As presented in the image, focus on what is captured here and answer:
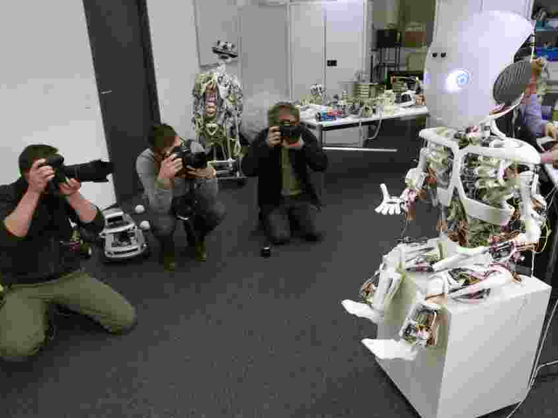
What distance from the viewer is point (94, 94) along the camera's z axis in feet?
11.5

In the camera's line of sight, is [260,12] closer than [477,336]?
No

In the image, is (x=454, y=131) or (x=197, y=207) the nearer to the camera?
(x=454, y=131)

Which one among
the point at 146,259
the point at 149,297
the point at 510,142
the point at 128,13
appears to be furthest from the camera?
the point at 128,13

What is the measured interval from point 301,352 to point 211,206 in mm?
1232

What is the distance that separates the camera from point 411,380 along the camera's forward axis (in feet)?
5.36

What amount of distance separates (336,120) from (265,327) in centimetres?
221

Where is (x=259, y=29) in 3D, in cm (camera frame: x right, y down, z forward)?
(-23, -221, 539)

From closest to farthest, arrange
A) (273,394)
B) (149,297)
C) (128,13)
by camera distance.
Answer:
(273,394) < (149,297) < (128,13)

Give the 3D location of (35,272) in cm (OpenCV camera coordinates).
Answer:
(-114, 30, 210)

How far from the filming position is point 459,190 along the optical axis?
4.61 ft

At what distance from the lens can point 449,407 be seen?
1500 millimetres

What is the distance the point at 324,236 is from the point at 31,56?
7.55 feet

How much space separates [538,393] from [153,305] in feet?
6.13

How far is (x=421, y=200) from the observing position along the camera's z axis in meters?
1.71

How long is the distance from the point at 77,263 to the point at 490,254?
1.91 metres

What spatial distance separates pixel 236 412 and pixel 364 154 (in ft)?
13.0

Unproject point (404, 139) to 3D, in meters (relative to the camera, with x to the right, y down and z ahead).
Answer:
(1.66, -0.91, 5.71)

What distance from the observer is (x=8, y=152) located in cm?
281

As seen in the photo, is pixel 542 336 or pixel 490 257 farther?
pixel 542 336

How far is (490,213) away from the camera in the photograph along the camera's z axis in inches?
52.8

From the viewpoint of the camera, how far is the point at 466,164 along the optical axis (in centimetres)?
143

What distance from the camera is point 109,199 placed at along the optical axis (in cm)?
378
